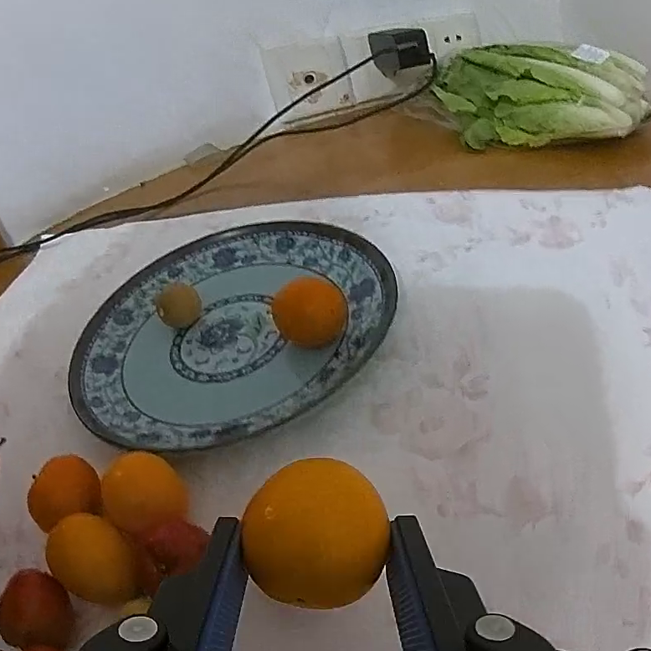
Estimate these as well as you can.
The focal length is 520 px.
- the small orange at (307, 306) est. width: 3.5 cm
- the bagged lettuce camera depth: 36.3 cm
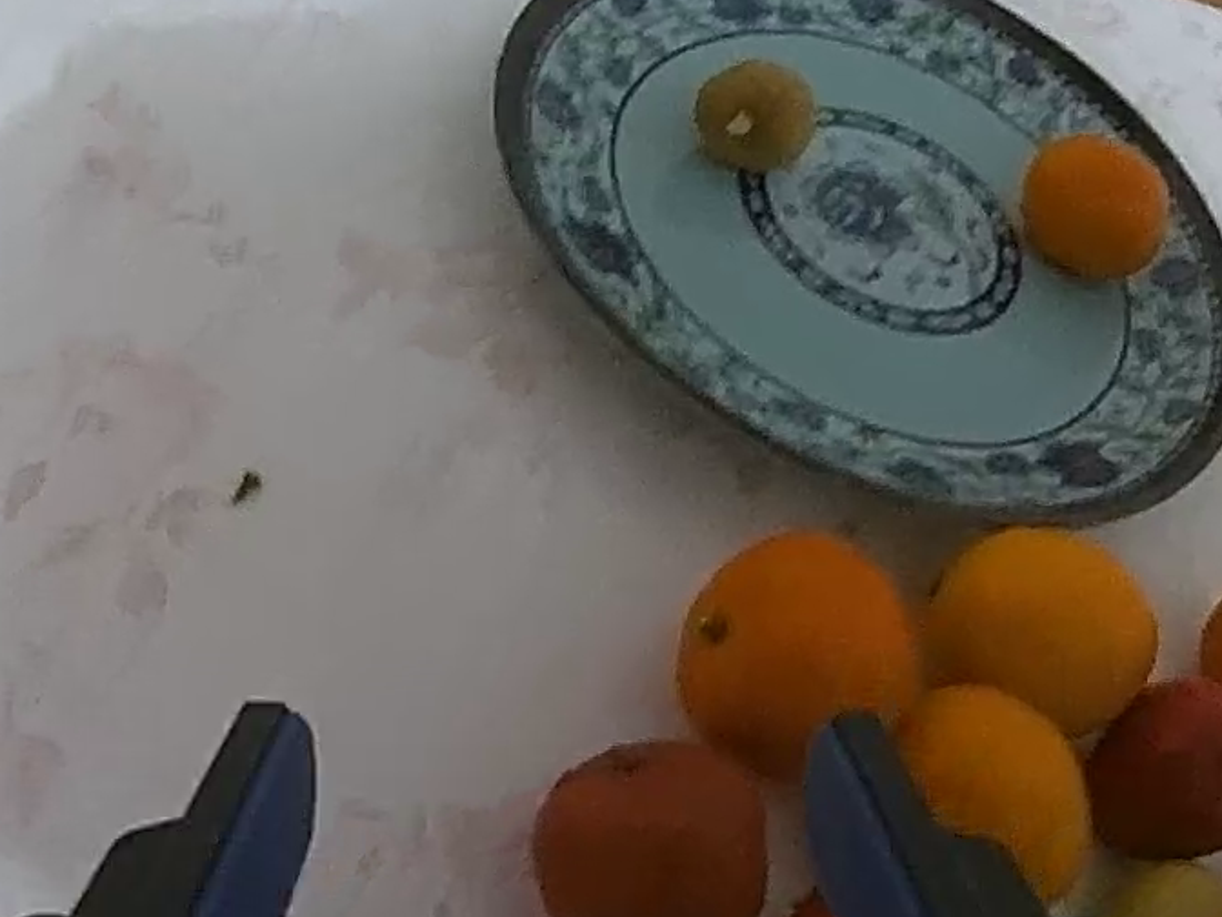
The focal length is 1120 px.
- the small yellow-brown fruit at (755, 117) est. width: 2.6 cm
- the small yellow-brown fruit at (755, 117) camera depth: 21.9 cm
